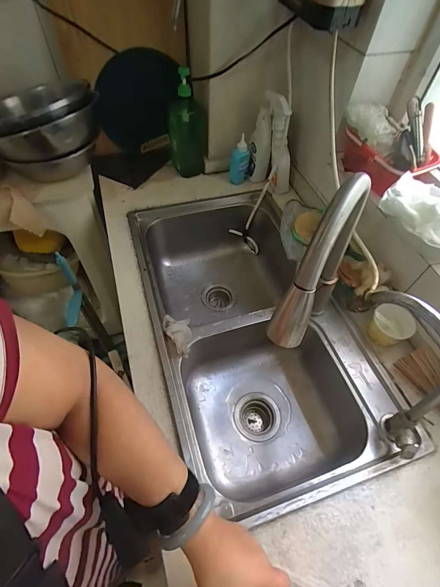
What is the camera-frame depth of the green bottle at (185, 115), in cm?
92.9
